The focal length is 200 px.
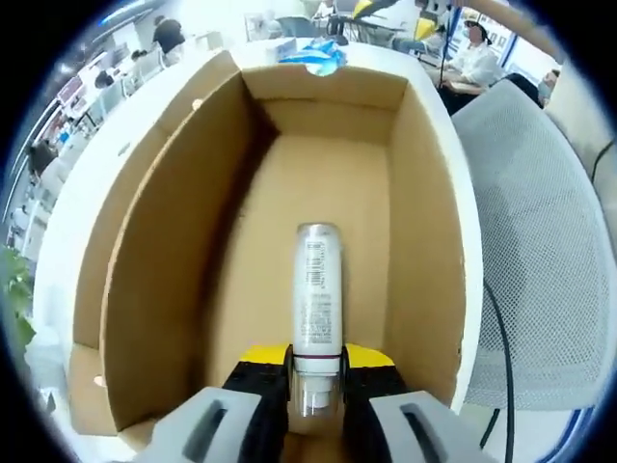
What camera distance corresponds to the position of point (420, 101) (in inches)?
3.85

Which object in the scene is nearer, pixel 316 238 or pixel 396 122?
pixel 316 238

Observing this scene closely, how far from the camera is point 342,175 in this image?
181 millimetres

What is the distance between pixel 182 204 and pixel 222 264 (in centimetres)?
6.0

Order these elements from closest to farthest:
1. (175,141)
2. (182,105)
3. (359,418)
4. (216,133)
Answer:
(359,418) < (175,141) < (216,133) < (182,105)

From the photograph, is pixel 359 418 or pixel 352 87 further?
pixel 352 87

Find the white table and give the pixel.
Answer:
(67, 193)

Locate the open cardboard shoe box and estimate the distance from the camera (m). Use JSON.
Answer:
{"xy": [146, 251], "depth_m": 0.084}

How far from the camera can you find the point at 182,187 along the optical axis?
0.352 feet

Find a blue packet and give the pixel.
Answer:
(314,56)

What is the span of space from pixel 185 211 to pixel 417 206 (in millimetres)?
151

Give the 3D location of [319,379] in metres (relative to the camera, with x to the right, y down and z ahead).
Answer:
(0.001, 0.073, 0.100)

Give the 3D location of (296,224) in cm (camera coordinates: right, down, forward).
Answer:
(-1.7, -2.3, 16.3)

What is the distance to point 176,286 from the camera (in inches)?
4.44

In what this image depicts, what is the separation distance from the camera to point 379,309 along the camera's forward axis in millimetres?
145

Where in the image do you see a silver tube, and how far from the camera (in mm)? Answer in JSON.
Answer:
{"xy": [316, 289], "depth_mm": 111}

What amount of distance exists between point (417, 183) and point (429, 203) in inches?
0.90

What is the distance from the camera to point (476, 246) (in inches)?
6.39

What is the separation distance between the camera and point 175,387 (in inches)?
3.93

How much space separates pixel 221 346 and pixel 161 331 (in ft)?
0.16

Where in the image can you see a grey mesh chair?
(540, 231)

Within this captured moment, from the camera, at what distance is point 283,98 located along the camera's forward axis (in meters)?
0.15
